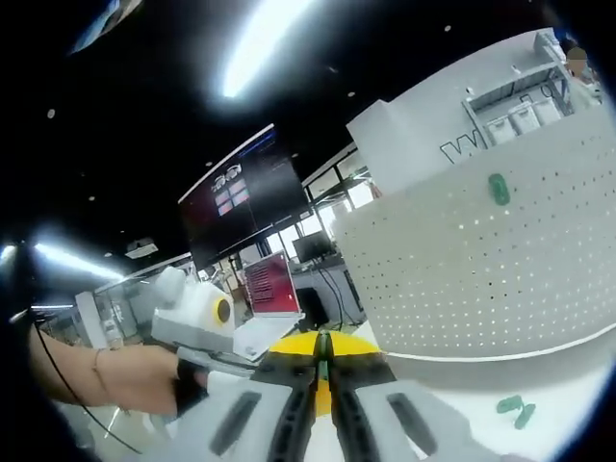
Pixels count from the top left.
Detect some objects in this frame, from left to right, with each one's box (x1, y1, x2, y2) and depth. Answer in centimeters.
1. large black display screen: [179, 126, 307, 269], 64.8 cm
2. laptop: [233, 251, 305, 361], 77.7 cm
3. black computer monitor: [293, 231, 334, 263], 292.4 cm

